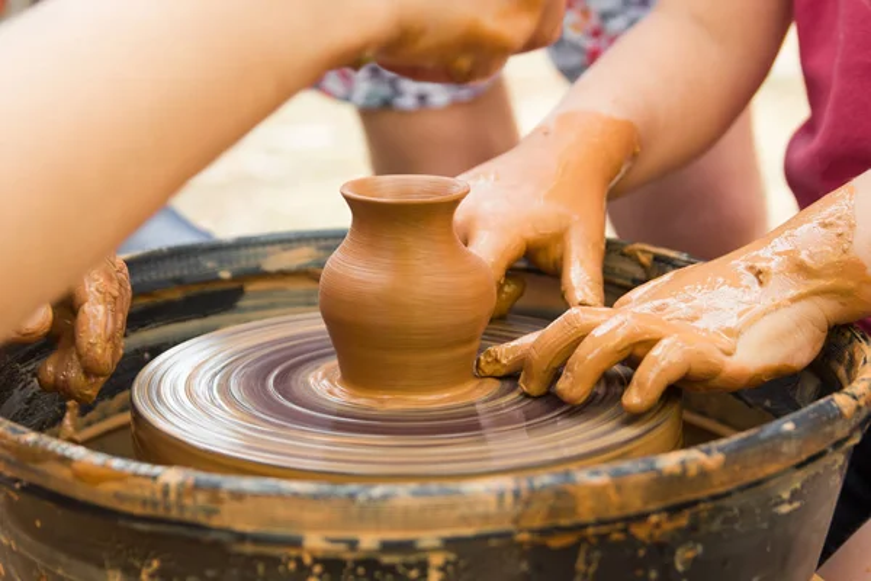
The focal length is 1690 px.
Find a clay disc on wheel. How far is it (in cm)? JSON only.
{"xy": [359, 440], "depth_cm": 86.6}
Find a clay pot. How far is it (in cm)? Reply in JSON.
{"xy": [404, 289], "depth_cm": 90.3}
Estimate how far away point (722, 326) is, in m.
0.912
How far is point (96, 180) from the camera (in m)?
0.782
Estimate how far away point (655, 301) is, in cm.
94.5
